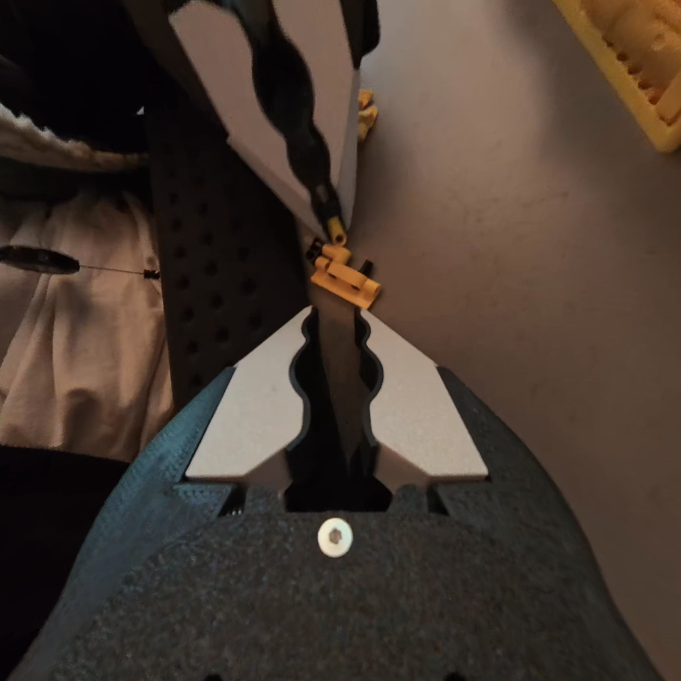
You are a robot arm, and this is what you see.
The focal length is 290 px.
Prompt: Would you say the spot at x=84, y=67 or the spot at x=417, y=48 is farther from the camera?
1. the spot at x=417, y=48
2. the spot at x=84, y=67
Response: 2

Prompt: depth check: the spot at x=48, y=228 vs the spot at x=400, y=51, which is farther
1. the spot at x=400, y=51
2. the spot at x=48, y=228
Response: 2

Prompt: which of the spot at x=300, y=473 and the spot at x=313, y=291 does the camera see from farther away
1. the spot at x=313, y=291
2. the spot at x=300, y=473
Response: 1

Prompt: Please determine how far apart the spot at x=300, y=473 and the spot at x=417, y=48 are.
1. 15.0 cm
2. 22.4 cm
Response: 2

